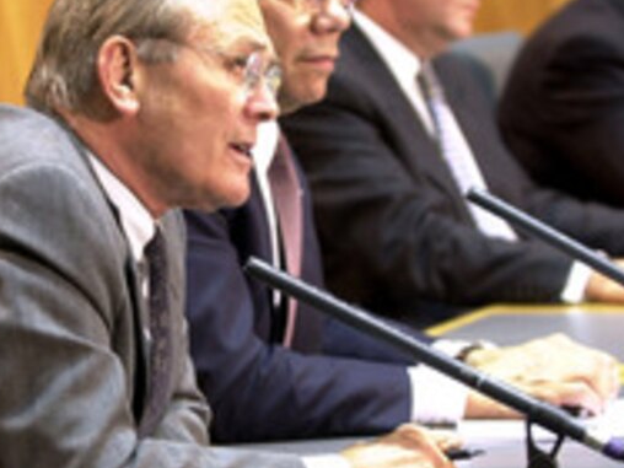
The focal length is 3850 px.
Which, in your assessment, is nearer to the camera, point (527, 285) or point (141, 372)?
point (141, 372)

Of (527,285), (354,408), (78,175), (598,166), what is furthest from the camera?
(598,166)

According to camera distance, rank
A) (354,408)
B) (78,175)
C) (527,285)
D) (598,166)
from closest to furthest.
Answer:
(78,175)
(354,408)
(527,285)
(598,166)

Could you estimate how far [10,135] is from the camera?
4017 mm

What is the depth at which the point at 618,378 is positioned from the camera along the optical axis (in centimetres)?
505

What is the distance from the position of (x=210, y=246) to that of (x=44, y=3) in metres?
4.88

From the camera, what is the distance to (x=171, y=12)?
4134 mm

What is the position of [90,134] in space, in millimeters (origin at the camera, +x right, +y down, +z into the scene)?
(-239, -107, 4147)

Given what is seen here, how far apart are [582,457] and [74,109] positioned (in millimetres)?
741

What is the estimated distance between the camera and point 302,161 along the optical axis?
693 centimetres

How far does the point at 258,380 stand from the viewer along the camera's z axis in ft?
15.8

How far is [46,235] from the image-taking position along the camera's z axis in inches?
151

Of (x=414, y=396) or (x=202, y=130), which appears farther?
(x=414, y=396)

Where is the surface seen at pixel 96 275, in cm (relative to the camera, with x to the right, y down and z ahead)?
(-22, 4, 386)

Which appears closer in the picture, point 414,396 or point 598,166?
point 414,396

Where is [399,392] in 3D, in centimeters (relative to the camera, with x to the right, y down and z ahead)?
(11, 20, 492)

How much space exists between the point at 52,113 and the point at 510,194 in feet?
11.4

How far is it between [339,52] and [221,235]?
2015mm

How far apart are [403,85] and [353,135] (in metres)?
0.30

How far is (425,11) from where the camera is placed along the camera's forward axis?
738 cm

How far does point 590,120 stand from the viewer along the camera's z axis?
8.63m

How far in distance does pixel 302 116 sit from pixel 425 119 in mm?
362

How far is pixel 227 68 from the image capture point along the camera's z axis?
13.7ft
